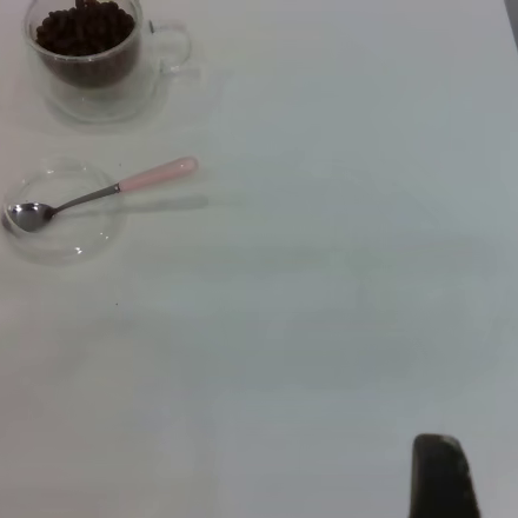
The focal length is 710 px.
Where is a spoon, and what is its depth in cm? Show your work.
Pixel: (30, 217)
Edges: (13, 221), (193, 171)
Size in the image = √((193 - 13)² + (221 - 171)²) = 187 px
True size ≈ 13.8 cm
Distance = focal length · true size / size in the image = 710 · 13.8 / 187 = 52.4 cm
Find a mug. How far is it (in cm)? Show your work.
Pixel: (105, 87)
Edges: (30, 61), (186, 61)
Size in the image = 186 - 30 = 156 px
True size ≈ 13.3 cm
Distance = focal length · true size / size in the image = 710 · 13.3 / 156 = 60.5 cm
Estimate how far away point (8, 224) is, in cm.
54.0
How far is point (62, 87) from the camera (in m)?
0.57
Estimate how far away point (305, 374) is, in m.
0.49
